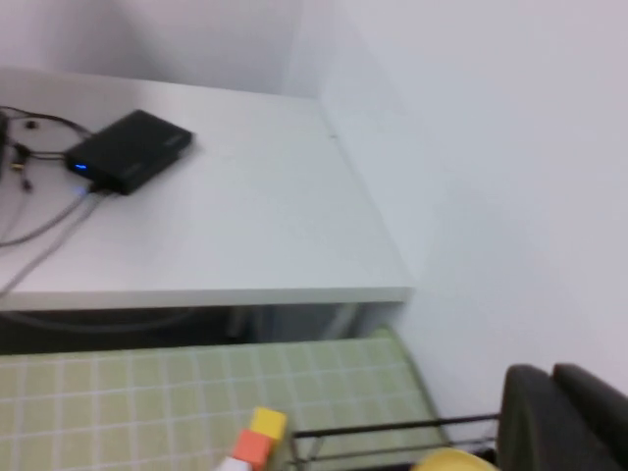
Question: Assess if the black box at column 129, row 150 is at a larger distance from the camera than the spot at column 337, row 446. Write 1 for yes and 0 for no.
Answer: 1

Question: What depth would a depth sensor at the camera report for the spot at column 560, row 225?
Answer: Around 23.5 inches.

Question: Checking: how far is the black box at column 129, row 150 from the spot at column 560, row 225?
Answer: Around 24.7 inches.

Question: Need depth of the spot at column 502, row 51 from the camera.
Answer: Around 26.6 inches.

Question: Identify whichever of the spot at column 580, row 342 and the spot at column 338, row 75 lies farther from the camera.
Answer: The spot at column 338, row 75.

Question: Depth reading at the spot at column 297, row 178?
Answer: Around 40.9 inches.

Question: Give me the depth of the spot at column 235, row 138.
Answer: Around 42.7 inches.

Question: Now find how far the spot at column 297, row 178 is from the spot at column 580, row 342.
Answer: Around 23.0 inches.

